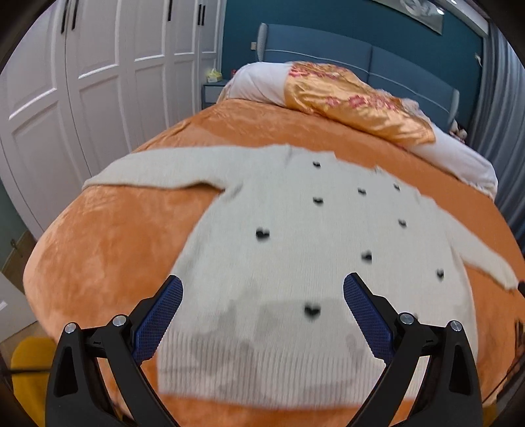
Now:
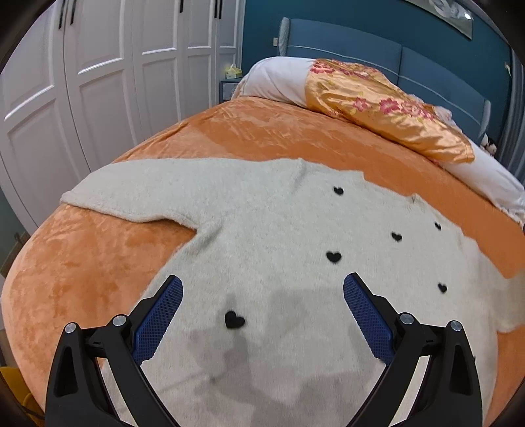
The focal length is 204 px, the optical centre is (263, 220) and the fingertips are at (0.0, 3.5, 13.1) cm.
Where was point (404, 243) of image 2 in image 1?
[367, 196]
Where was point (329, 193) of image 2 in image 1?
[310, 166]
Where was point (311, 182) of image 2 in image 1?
[297, 160]
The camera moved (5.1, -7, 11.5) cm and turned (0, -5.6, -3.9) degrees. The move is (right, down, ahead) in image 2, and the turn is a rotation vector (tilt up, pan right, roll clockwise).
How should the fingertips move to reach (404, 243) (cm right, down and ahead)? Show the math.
Match in image 1: (367, 196)
Lens distortion: too large to triangulate
Estimated depth ~ 25.0 cm
Right of the camera ~ 20.9 cm
Down from the camera ~ 3.4 cm
From the fingertips = (right, down, depth) - fingertips = (20.9, 3.4, 25.0) - (0.0, 3.5, 13.1) = (20.9, -0.1, 11.9) cm
Between the fingers? no
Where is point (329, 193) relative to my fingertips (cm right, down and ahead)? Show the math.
Match in image 1: (310, 166)
Lens distortion: too large to triangulate
Estimated depth ~ 31.3 cm
Right of the camera ~ 10.6 cm
Down from the camera ~ -4.3 cm
From the fingertips = (right, down, depth) - fingertips = (10.6, -4.3, 31.3) - (0.0, 3.5, 13.1) = (10.6, -7.8, 18.2) cm
Between the fingers? no
